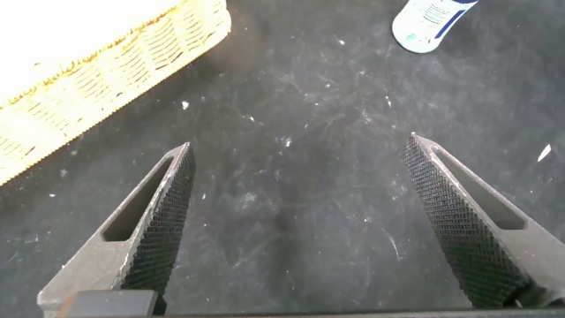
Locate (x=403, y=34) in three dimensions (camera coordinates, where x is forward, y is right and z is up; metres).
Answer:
(0.271, 0.121, 0.118)

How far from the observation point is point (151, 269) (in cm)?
8.0

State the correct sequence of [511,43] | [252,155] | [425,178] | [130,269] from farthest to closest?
[511,43]
[252,155]
[425,178]
[130,269]

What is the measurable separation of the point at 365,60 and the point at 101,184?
24.9cm

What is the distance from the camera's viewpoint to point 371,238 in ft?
0.70

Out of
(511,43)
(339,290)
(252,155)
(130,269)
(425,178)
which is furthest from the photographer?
(511,43)

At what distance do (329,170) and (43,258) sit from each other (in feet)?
0.69

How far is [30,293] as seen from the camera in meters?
0.18

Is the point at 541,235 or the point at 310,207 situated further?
the point at 310,207

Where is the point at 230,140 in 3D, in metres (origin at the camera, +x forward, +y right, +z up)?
(0.230, -0.037, 0.015)

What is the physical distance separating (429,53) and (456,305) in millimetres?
223

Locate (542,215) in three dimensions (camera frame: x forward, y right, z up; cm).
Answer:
(23.4, 22.0, -4.7)

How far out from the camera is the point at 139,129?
0.743ft

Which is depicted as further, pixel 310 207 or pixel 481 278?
pixel 310 207

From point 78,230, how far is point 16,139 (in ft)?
0.23

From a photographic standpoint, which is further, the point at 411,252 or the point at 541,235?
the point at 411,252

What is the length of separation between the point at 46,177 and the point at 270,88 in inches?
7.29

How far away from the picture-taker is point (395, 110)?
0.25m

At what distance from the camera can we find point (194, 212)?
0.686 feet

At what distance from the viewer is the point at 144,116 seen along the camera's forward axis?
0.756 ft

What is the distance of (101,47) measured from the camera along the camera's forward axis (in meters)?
0.17

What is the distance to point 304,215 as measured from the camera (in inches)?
8.49
